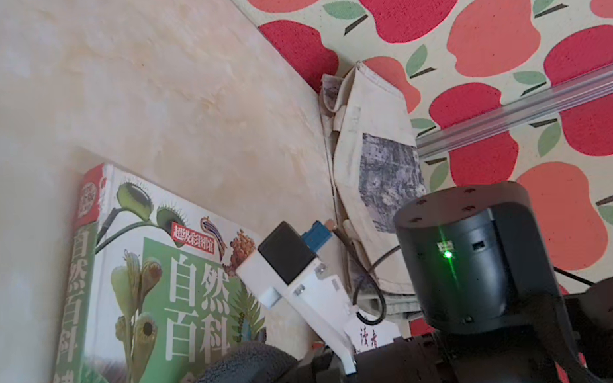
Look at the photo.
Measured from the camera, the spot at pixel (242, 272) is 27.5 cm away.
Measured from the camera, the spot at pixel (268, 118) is 57.1 cm away.
Measured from the camera, the spot at pixel (218, 196) is 42.8 cm away.
Measured from the camera, the spot at pixel (580, 18) is 75.5 cm away.
Measured from the camera, the spot at pixel (338, 135) is 72.2 cm away.
Measured from the camera, the spot at pixel (502, 317) is 22.0 cm away.
